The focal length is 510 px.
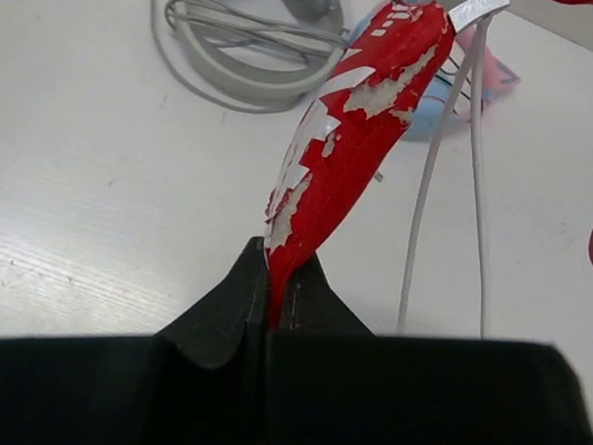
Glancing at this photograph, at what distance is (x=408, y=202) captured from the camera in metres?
0.577

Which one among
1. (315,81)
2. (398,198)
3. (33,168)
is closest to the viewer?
(33,168)

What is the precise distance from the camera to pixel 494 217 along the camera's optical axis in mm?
603

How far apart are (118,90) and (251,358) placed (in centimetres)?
49.7

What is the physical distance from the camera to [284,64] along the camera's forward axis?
56.9cm

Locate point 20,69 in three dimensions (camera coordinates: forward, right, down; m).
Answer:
(0.495, -0.272, -0.150)

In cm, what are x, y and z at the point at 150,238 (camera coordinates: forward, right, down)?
(49.2, -14.0, 1.5)

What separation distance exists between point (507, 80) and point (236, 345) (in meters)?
0.646

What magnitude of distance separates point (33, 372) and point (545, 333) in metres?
0.637

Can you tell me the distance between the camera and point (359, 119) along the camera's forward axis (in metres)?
0.102

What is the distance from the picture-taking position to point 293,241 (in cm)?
11.0

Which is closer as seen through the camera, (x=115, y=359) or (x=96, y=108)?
(x=115, y=359)

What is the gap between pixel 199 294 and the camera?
493 mm

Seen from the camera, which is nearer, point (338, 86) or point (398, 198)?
point (338, 86)

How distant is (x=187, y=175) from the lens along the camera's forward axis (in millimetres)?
516

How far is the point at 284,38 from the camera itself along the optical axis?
1.851 feet

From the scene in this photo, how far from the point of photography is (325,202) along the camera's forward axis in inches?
4.27

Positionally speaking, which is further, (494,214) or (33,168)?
(494,214)

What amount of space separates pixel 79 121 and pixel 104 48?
0.086m

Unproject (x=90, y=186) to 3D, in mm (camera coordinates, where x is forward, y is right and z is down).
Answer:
(488, -197, -34)

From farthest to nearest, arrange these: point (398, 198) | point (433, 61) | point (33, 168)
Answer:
point (398, 198) > point (33, 168) > point (433, 61)
